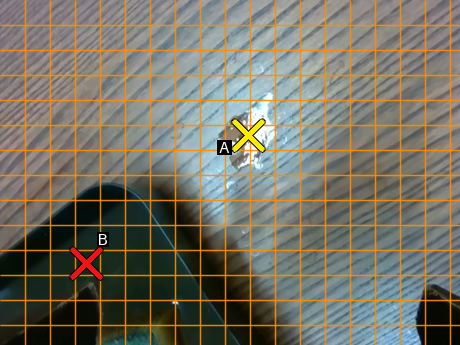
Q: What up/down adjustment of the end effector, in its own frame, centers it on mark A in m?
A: 0.012 metres up
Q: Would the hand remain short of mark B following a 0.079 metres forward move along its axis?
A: yes
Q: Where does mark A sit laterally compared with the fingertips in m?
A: 0.006 metres left
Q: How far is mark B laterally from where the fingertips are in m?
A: 0.115 metres left
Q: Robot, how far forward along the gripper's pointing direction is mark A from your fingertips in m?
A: 0.121 metres
